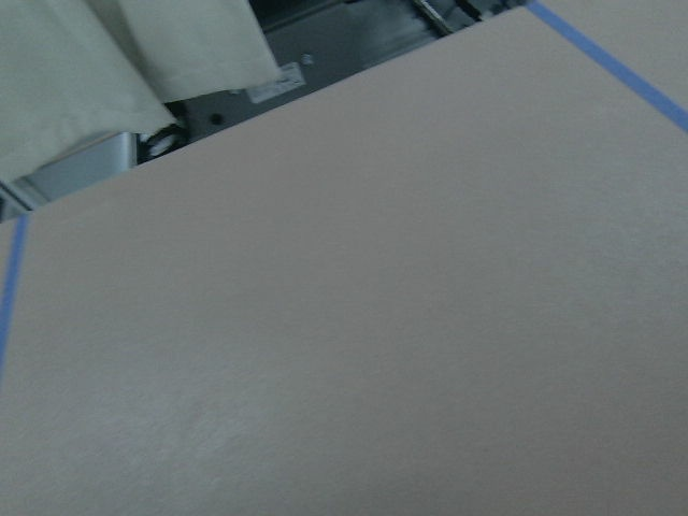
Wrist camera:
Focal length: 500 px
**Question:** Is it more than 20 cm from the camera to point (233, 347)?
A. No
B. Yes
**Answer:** B

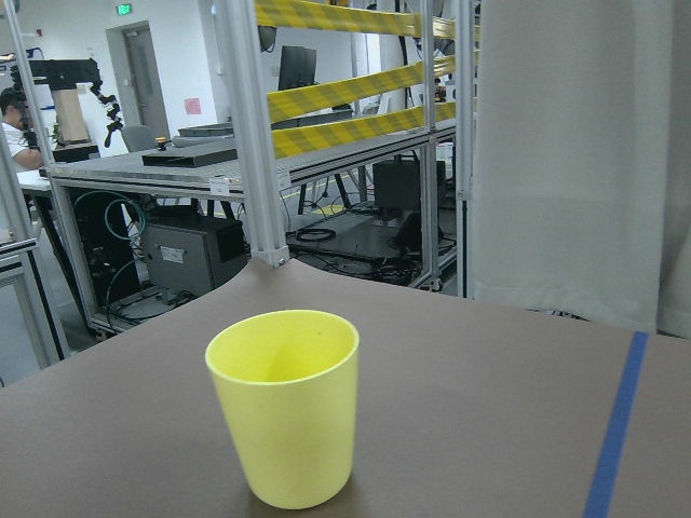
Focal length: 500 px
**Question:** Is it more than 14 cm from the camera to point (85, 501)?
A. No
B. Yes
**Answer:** B

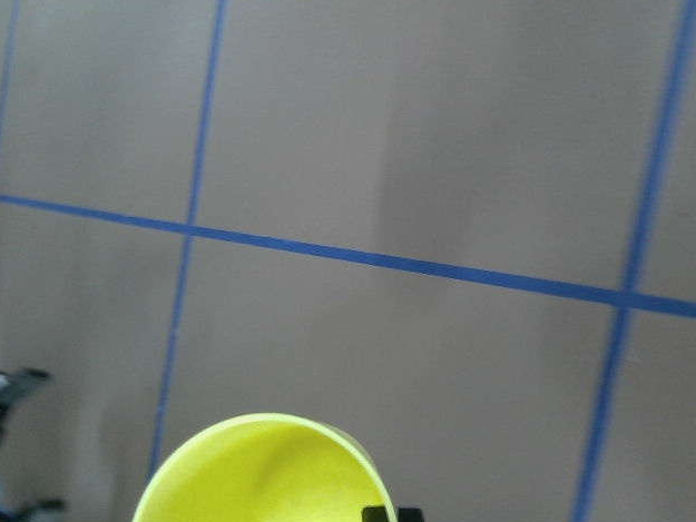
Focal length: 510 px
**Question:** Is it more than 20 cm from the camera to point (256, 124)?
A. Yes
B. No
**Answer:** A

